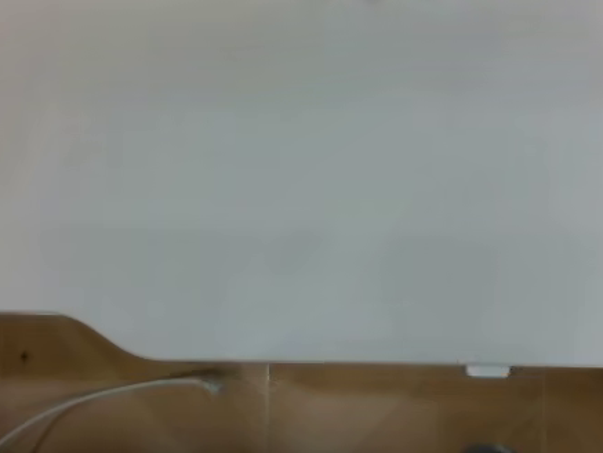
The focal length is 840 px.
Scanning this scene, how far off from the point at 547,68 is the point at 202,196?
7.73 inches

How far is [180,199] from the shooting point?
45.7 centimetres

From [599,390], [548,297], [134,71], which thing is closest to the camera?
[548,297]

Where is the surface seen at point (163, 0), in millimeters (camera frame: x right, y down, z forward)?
(-76, -125, 477)

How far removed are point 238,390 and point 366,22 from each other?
0.24 metres

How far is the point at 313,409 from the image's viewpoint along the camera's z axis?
0.54 meters

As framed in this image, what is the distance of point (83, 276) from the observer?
17.87 inches

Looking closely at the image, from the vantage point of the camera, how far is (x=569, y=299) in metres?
0.43

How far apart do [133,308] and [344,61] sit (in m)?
0.17

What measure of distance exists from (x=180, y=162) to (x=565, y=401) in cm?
27.7

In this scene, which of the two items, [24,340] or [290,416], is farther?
[24,340]

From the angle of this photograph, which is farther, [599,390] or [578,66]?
[599,390]

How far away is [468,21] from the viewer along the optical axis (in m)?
0.46

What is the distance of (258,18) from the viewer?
1.544 feet

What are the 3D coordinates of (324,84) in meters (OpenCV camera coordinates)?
(0.013, -0.077, 0.461)

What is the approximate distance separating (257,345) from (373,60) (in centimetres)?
16.7

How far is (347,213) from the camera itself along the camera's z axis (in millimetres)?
448

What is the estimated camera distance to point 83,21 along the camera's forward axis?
47.9 centimetres

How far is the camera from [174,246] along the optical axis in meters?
0.45

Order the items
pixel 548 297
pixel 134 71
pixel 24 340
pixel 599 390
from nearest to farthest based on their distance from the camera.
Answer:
pixel 548 297 → pixel 134 71 → pixel 599 390 → pixel 24 340

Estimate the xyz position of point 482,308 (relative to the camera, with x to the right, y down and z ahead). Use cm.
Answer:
(9.4, 4.3, 43.3)

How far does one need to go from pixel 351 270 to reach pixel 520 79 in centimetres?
13.6

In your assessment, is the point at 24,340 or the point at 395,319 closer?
the point at 395,319
